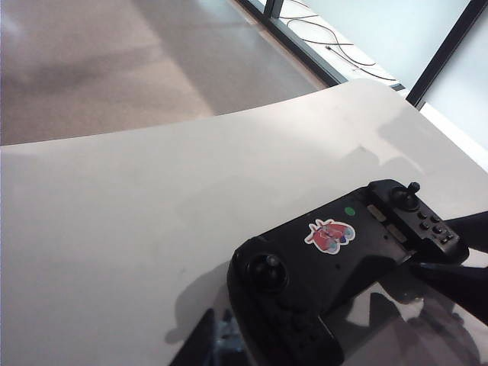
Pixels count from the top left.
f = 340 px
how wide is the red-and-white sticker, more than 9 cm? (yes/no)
no

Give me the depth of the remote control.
27.8 cm

